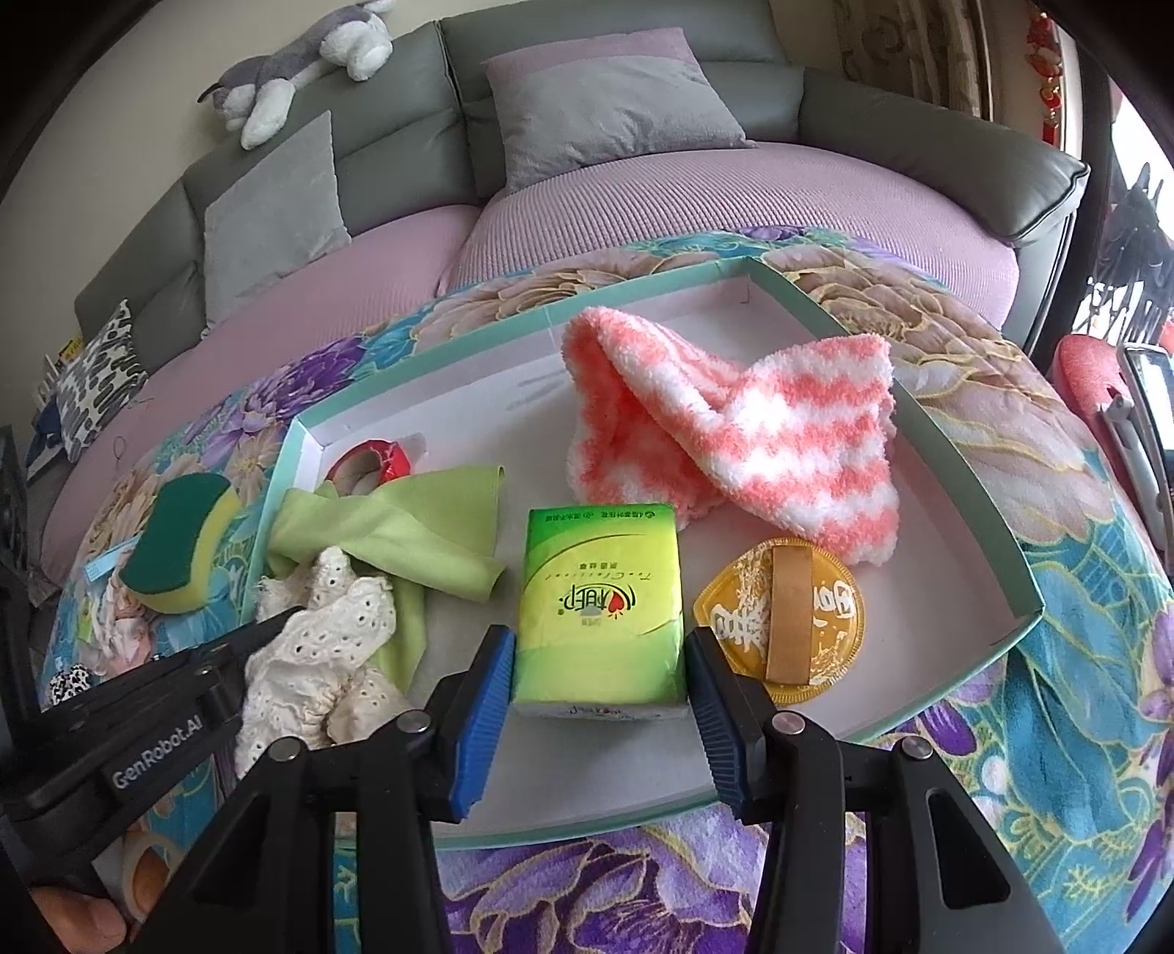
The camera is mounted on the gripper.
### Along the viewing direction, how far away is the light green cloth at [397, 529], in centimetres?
I'd estimate 15.4 centimetres.

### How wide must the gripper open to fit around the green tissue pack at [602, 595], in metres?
The green tissue pack at [602, 595]: about 0.046 metres.

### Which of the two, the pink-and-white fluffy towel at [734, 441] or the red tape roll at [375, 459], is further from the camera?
The more distant is the red tape roll.

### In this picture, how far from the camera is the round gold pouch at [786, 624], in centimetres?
It's roughly 11.8 centimetres from the lens.

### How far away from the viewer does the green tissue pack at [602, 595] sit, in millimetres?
126 millimetres, roughly.

